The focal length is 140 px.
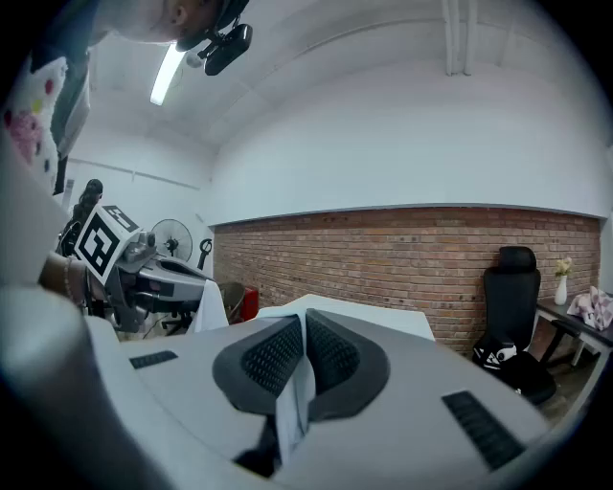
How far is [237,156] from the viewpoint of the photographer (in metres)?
2.05

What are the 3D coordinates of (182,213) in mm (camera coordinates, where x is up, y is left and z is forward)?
(516, 2306, 2177)

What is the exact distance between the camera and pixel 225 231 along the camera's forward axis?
2313 mm

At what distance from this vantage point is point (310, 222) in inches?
55.33

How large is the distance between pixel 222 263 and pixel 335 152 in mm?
2397

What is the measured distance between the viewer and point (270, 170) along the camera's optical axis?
1.56 meters

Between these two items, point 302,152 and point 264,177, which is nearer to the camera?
point 302,152

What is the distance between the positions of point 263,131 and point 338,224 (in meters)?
1.74

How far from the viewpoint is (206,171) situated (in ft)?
8.13

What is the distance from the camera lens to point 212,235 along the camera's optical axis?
8.493ft

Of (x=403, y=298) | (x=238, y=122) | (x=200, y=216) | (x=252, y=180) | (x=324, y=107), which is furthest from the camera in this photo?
(x=200, y=216)

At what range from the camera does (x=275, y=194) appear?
1491 mm

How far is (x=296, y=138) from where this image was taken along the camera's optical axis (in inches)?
54.57

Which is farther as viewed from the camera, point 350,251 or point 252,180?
point 252,180

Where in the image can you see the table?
[382, 319]

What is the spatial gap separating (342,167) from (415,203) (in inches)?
24.71

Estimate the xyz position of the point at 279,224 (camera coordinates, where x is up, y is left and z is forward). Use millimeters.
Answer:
(197, 311, 1627)

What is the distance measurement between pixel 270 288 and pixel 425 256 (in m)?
1.57
